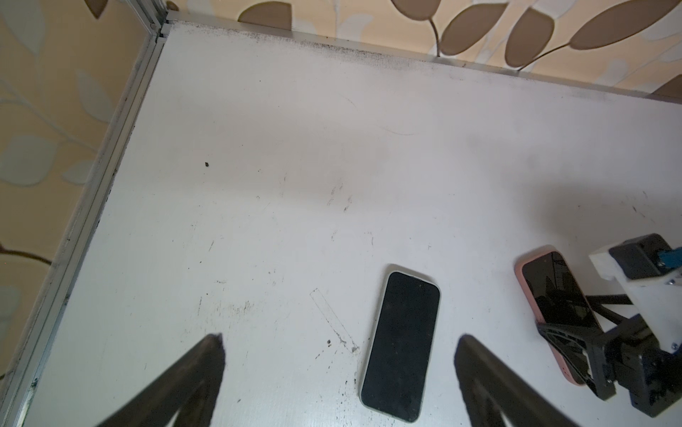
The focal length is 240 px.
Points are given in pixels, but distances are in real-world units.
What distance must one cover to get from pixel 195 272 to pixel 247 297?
7.3cm

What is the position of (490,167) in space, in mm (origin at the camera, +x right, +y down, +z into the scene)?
(239, -68, 379)

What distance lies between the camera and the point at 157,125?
1.140ft

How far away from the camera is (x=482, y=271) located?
33.1cm

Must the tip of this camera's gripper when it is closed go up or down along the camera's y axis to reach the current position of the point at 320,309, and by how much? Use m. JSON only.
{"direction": "down", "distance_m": 0.063}

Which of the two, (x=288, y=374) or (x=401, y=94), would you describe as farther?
(x=401, y=94)

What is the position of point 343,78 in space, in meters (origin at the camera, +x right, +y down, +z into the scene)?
(0.006, -0.213, 0.403)

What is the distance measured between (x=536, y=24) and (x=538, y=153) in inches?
7.60

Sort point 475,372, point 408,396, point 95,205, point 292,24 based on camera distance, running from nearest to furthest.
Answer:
point 475,372 → point 408,396 → point 95,205 → point 292,24

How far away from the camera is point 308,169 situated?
0.35 m

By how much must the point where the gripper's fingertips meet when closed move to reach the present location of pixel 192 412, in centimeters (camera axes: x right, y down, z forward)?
(-4.9, 1.1, -1.6)

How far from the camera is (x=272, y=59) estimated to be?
1.317 feet

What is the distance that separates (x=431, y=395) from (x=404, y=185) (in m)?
0.25

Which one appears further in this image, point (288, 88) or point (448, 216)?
point (288, 88)

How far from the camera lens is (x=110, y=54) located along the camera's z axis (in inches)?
14.22

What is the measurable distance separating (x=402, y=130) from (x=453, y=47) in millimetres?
189

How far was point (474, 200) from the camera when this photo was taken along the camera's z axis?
36.0 centimetres

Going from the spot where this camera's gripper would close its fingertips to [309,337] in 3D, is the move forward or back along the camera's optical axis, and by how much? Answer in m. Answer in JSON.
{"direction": "forward", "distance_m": 0.195}

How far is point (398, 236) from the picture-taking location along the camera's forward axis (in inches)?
13.17

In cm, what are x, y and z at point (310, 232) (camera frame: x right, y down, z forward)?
(-4.0, 2.5, 32.6)

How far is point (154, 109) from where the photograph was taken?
0.35 m

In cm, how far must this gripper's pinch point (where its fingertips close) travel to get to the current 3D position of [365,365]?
22.9

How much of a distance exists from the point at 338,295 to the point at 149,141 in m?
0.34

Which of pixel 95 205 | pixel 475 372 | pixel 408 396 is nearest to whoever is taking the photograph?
pixel 475 372

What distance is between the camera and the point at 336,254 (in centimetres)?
32.0

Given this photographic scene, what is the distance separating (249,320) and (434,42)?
50.8 centimetres

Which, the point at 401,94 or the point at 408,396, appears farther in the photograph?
the point at 401,94
